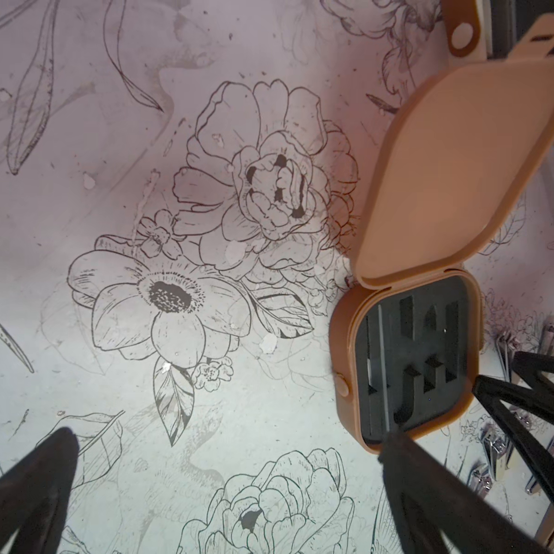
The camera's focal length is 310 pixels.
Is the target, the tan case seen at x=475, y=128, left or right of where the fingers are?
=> Right
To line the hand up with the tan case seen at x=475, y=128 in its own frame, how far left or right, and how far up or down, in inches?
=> 4.6 in to the right, then 3.1 in up
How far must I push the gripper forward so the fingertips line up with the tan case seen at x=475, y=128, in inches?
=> Approximately 3.9 in
